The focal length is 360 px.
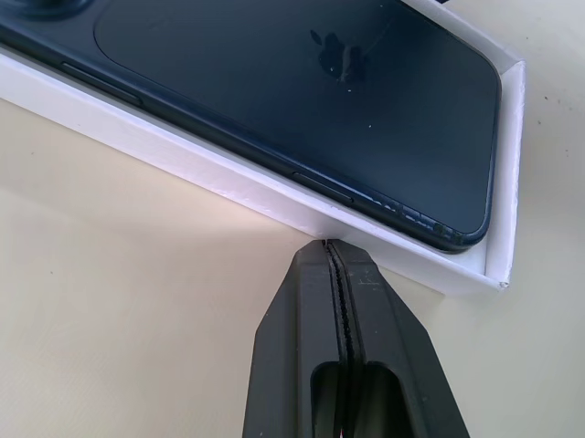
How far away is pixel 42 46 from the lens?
0.078 meters

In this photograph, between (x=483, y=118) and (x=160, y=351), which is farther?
(x=483, y=118)

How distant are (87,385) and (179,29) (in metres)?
0.088

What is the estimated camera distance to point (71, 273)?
8.7cm

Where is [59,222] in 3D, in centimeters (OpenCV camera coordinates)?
(-5.8, 0.1, 8.9)

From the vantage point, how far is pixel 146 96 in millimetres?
81

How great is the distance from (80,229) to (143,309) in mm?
26

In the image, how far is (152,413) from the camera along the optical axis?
82mm

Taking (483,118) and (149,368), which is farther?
(483,118)

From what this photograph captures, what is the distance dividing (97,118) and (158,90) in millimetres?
17

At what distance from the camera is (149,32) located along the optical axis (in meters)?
0.087

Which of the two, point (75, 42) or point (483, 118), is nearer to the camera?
point (75, 42)

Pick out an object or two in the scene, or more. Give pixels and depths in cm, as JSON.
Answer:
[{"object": "white box", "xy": [229, 178], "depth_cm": 9.0}]

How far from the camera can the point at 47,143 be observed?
3.66 inches

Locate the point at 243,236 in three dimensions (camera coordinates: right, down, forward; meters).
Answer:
(-0.014, 0.005, 0.101)

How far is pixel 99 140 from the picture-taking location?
0.096 metres

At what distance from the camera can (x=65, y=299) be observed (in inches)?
3.33

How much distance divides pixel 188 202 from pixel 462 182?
7.8cm
